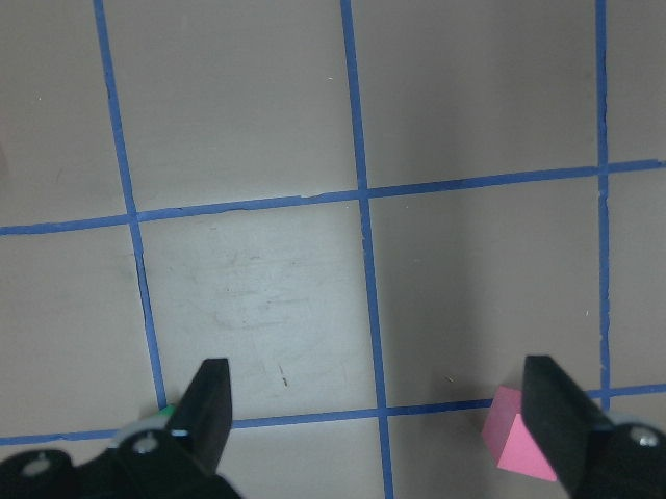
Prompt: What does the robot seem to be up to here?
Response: It seems to be moving or picking up small objects on a marked floor, though nothing clearly shows which.

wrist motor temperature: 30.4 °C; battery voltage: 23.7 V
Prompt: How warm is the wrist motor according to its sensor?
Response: 30.4 °C

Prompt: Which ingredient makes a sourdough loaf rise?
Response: Sourdough starter (wild yeast)

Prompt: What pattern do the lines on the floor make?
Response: A blue grid

Prompt: What distance is there between the surface at [557, 193] and the pink cube @ [509, 442] in inches?
Response: around 9.7 inches

Prompt: What's the z-distance of the pink cube @ [509, 442] from the camera in inches?
Response: around 18.0 inches

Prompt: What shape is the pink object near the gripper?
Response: It is a block shaped roughly like a cube.

